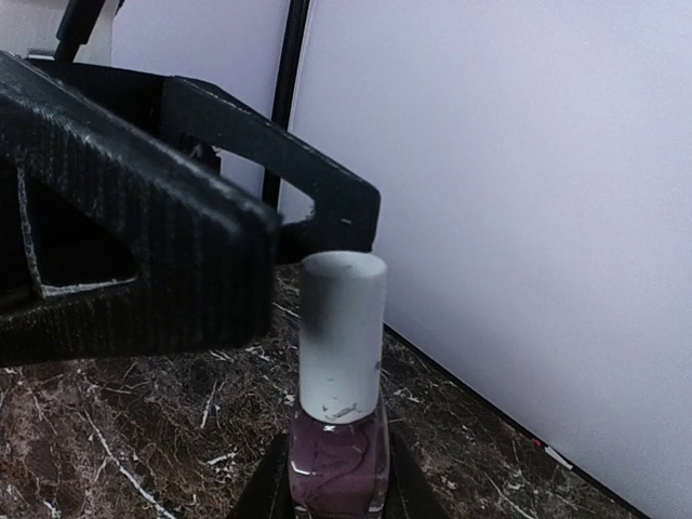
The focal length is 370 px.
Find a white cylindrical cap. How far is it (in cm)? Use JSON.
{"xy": [342, 283], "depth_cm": 5.9}
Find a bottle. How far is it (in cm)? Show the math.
Location: (340, 437)
Endpoints: (300, 384), (378, 384)
Span in the image = 378 - 300 = 78 px
Actual span ≈ 1.5 cm
Distance from the camera = focal length × actual span / span in the image = 370 × 1.5 / 78 = 7.1 cm
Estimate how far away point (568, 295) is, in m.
0.467
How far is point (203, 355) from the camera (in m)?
0.555
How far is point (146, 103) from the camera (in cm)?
9.5
